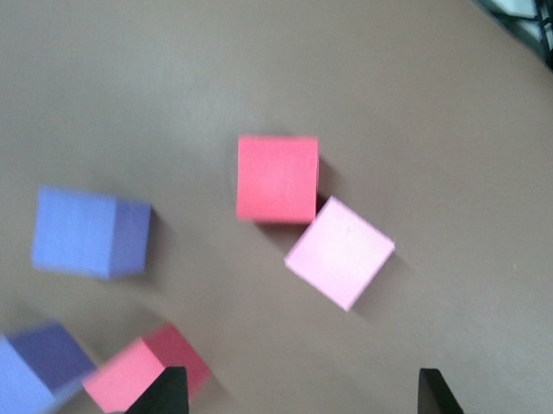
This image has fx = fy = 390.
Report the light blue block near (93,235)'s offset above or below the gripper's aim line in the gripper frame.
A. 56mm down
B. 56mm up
B. 56mm up
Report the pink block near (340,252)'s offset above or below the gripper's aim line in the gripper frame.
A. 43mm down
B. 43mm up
B. 43mm up
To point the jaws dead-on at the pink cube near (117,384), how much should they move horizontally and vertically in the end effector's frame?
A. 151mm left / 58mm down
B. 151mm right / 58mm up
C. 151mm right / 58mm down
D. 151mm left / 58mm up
A. 151mm left / 58mm down
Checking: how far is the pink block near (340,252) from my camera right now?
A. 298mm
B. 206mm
A. 298mm
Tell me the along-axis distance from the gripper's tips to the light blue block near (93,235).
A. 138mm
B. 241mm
A. 138mm
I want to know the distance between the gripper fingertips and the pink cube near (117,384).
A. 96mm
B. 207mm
B. 207mm
